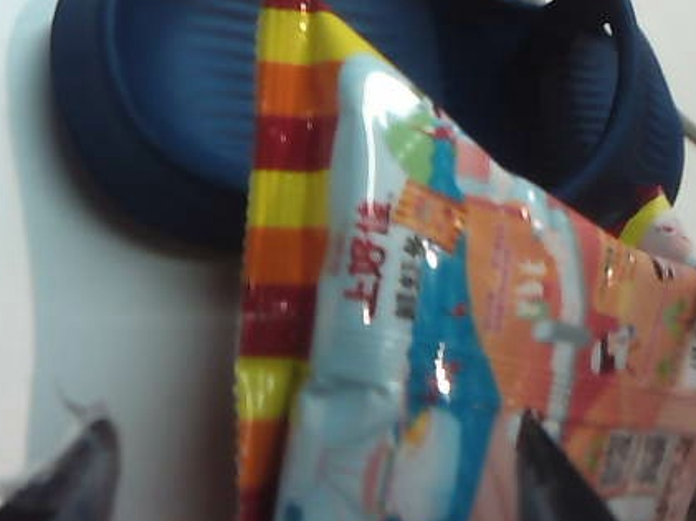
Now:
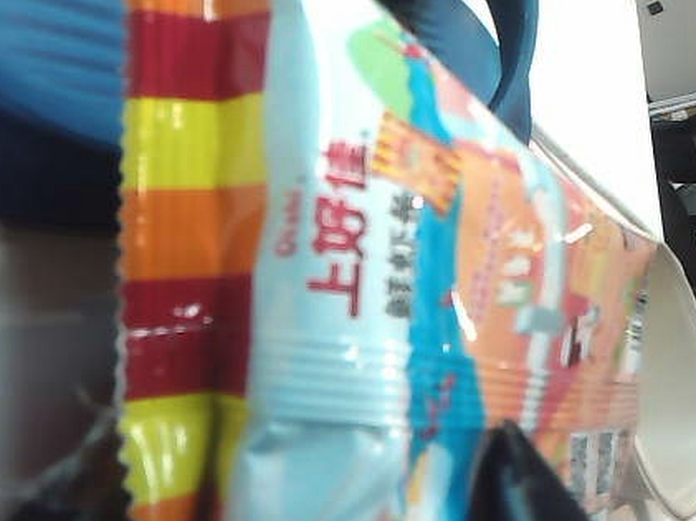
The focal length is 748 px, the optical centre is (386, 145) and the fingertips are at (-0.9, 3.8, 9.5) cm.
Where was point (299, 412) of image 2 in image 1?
[334, 372]
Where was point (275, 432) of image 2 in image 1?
[321, 384]
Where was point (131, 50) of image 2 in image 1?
[256, 140]
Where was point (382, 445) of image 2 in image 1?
[385, 399]
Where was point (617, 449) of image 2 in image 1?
[674, 452]
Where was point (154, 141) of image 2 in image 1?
[266, 197]
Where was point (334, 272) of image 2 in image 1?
[361, 286]
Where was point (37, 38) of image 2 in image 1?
[230, 125]
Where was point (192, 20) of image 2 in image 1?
[295, 120]
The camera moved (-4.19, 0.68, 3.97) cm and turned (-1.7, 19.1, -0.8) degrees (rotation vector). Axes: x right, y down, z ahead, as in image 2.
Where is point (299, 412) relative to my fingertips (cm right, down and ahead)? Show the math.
In image 1: (334, 372)
Lens distortion: small
Without the rotation = (334, 372) rotated by (1.7, -19.1, 0.8) degrees = (66, 363)
Disparity in x = 66 - 299 = -233 px
Pixels from centre = 66 - 386 = -320 px
Depth = (focal length * move right - pixels from centre * move ahead) / disparity = (748 * (-4.19) - (-320) * 3.97) / (-233) = (-3134.12 - (-1270.4)) / (-233) = -1863.72 / (-233) = 8.0 cm
Right of the camera = (x - centre x) * depth / focal length = (299 - 386) * 8.0 / 748 = -0.9 cm
Down from the camera = (y - centre y) * depth / focal length = (412 - 145) * 8.0 / 748 = 2.9 cm
From the fingertips = (right, down, depth) - fingertips = (-0.9, 2.9, 8.0) - (-0.9, 3.8, 9.5) = (0.0, -0.9, -1.5) cm
Would closing now pinch that exact spot? maybe
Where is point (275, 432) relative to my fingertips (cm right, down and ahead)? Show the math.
In image 1: (321, 384)
Lens distortion: small
Without the rotation = (321, 384) rotated by (1.7, -19.1, 0.8) degrees = (50, 377)
Disparity in x = 50 - 275 = -225 px
Pixels from centre = 50 - 386 = -336 px
Depth = (focal length * move right - pixels from centre * move ahead) / disparity = (748 * (-4.19) - (-336) * 3.97) / (-225) = (-3134.12 - (-1333.92)) / (-225) = -1800.2 / (-225) = 8.0 cm
Right of the camera = (x - centre x) * depth / focal length = (275 - 386) * 8.0 / 748 = -1.2 cm
Down from the camera = (y - centre y) * depth / focal length = (432 - 145) * 8.0 / 748 = 3.1 cm
From the fingertips = (right, down, depth) - fingertips = (-1.2, 3.1, 8.0) - (-0.9, 3.8, 9.5) = (-0.3, -0.7, -1.5) cm
Would closing now pinch that exact spot? maybe
